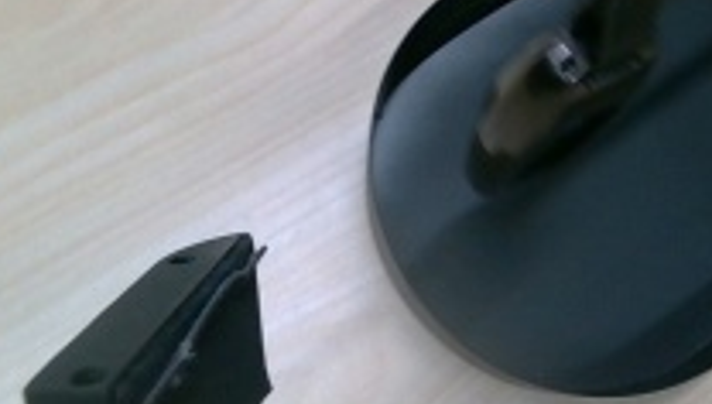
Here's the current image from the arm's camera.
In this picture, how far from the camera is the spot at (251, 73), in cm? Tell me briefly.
I'd say 27.1 cm.

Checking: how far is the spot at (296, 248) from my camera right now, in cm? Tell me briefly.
25.6 cm from the camera.

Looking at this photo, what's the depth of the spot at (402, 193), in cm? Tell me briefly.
Its depth is about 26.0 cm.

